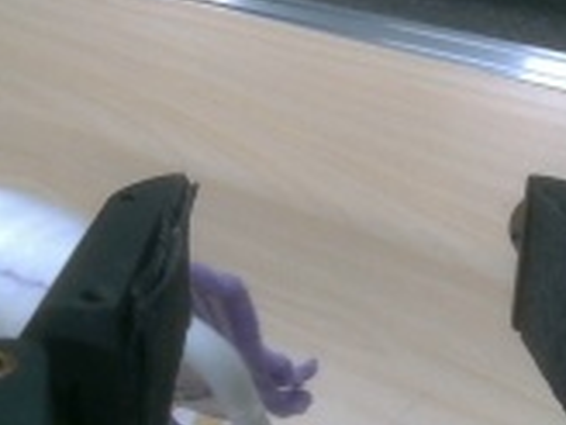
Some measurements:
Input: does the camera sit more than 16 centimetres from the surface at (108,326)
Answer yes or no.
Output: No
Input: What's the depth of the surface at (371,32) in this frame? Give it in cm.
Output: Approx. 132.7 centimetres
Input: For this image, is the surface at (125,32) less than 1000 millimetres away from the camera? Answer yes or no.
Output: Yes
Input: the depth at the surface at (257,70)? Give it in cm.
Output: Approx. 43.6 centimetres
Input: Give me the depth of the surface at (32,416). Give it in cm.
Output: Approx. 6.1 centimetres
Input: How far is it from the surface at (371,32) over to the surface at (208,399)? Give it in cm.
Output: Approx. 125.2 centimetres
